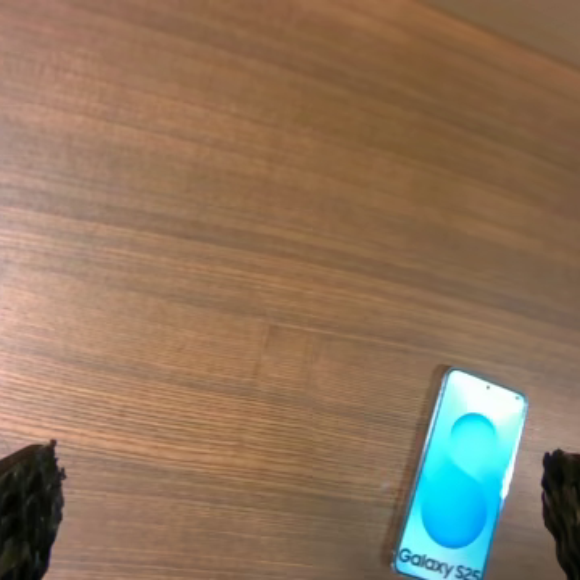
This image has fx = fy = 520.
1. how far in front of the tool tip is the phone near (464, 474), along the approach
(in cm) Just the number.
20.5
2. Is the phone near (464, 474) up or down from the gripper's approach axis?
down
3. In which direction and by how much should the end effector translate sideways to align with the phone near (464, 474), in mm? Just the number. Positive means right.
108
